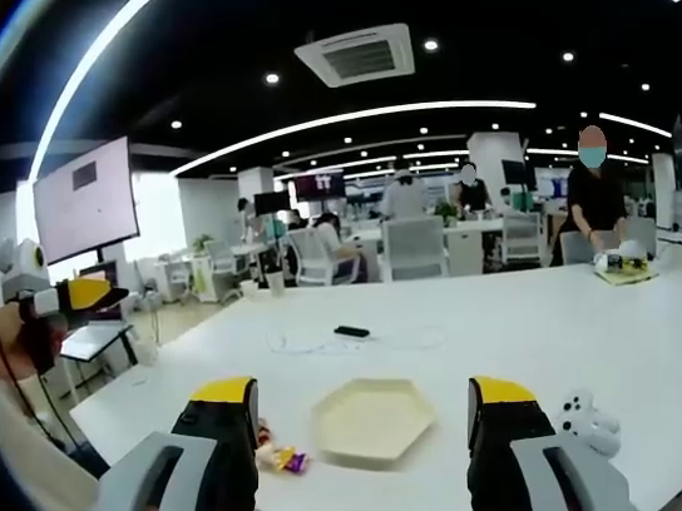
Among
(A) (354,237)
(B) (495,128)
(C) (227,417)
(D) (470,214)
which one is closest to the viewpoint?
(C) (227,417)

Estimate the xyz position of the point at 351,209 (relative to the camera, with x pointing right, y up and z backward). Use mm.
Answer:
(199, 875, -5025)

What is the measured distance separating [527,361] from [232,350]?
2.678ft

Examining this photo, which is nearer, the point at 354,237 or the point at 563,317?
the point at 563,317

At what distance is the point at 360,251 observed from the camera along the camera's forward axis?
2641 millimetres

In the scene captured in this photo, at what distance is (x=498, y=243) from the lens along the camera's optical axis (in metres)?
2.860

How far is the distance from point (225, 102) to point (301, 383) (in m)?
3.700

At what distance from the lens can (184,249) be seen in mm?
4446

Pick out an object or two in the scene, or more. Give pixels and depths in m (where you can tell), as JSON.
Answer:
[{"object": "white tabletop", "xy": [660, 348]}, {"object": "white cable", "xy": [319, 350]}, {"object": "person", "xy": [594, 204]}, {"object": "empty cream hexagonal tray", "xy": [372, 420], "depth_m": 0.406}, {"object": "white game controller", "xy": [584, 421]}]

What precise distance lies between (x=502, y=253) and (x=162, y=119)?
4.868 m

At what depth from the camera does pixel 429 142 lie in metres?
4.993

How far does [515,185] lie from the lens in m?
3.433

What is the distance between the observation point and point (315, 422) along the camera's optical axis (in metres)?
0.421

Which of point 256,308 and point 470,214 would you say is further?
point 470,214

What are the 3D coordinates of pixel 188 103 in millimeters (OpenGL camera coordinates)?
(-2069, 2002, -2666)

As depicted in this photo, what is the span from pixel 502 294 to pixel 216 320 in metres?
1.155

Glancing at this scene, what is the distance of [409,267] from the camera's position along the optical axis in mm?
2002

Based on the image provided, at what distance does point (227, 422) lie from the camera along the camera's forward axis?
0.250ft
